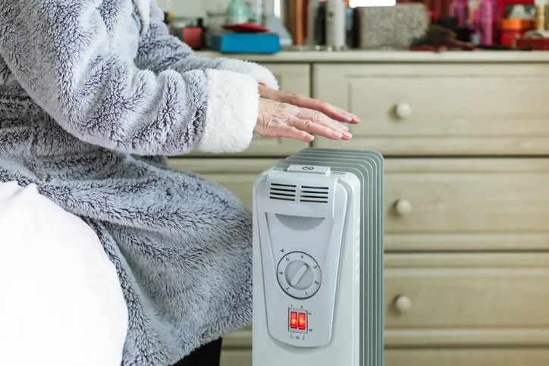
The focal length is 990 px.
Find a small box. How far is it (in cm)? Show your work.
Position in the image: (246, 43)
Endpoints: (211, 42), (280, 43)
Size in pixels = √((280 - 211)² + (43 - 42)²) = 69 px
Real size ≈ 17.4 cm
Depth = focal length × real size / size in pixels = 990 × 17.4 / 69 = 249.7 cm
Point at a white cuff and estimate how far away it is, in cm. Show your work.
Position in the image: (230, 112)
Endpoints: (224, 152), (235, 72)
Size in pixels = √((235 - 224)² + (152 - 72)²) = 81 px
Real size ≈ 14.1 cm
Depth = focal length × real size / size in pixels = 990 × 14.1 / 81 = 172.3 cm
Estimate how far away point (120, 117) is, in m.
1.70
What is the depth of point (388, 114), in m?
2.58
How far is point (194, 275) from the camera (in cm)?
187.7
